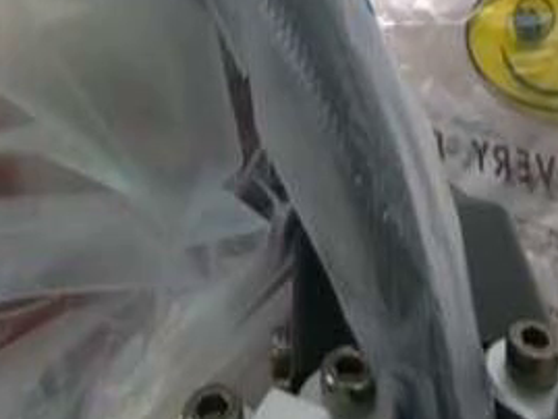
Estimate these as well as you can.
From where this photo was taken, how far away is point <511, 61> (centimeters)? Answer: 39.0 centimeters
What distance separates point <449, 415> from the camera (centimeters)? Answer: 9.2 centimeters
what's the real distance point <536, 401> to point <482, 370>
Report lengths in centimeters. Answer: 0.8 centimeters
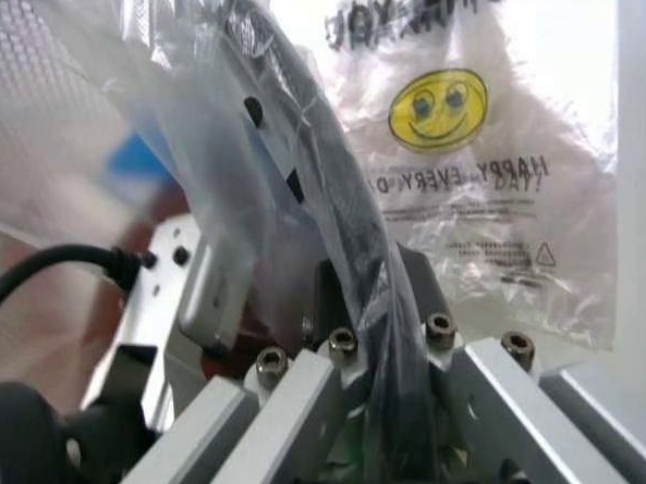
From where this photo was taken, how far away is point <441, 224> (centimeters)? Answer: 39.8 centimeters
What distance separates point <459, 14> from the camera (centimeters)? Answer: 36.0 centimeters
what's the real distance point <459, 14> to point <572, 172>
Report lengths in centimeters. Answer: 16.2 centimeters
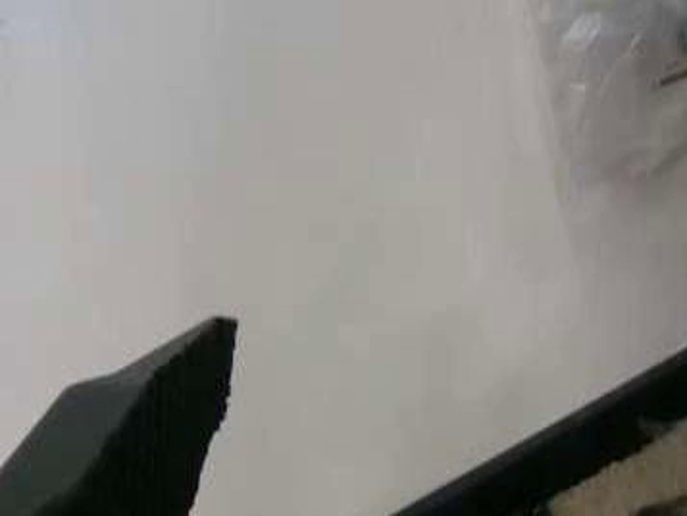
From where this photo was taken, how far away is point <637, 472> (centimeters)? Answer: 46.6 centimeters
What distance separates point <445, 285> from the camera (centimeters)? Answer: 43.7 centimeters
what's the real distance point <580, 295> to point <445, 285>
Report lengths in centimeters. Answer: 10.4 centimeters
